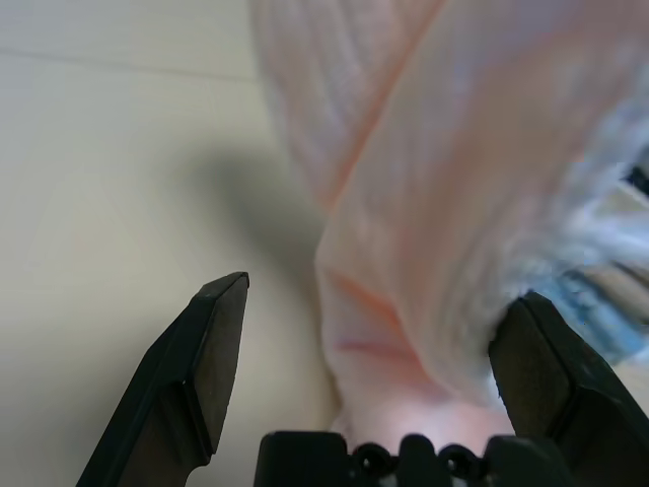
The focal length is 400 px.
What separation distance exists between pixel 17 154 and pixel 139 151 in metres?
0.063

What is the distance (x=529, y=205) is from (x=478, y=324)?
0.112 feet

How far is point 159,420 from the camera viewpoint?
0.072 metres

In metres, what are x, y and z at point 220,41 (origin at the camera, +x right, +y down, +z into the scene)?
(-0.104, -0.209, 0.403)

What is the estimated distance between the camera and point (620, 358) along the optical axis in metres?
0.316

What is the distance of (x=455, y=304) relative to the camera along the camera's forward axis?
4.45 inches

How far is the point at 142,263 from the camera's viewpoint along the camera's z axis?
0.665ft

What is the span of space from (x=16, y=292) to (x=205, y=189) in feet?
0.385

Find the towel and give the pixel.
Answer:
(426, 203)

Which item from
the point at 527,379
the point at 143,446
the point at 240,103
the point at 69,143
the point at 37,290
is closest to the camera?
the point at 143,446

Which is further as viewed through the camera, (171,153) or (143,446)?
(171,153)

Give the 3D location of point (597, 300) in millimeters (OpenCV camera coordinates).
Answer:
(222, 43, 323)

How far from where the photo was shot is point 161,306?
19.1 centimetres

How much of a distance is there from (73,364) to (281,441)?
138 mm

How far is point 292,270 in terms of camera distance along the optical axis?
0.798 ft

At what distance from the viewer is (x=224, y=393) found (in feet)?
0.318

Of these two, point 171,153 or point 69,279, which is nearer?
point 69,279

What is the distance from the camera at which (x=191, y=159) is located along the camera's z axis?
269 millimetres
